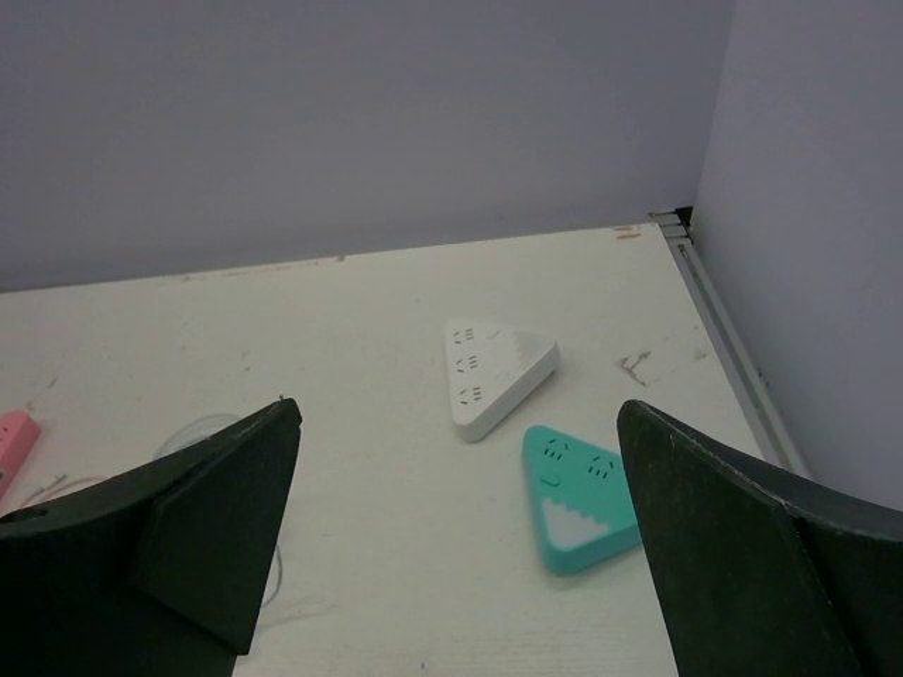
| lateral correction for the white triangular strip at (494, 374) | right |
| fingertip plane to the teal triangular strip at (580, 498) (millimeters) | 112 |
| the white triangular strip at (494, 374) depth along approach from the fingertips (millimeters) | 253 |
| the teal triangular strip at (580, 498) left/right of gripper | right |
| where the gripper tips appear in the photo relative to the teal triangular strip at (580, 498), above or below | above |
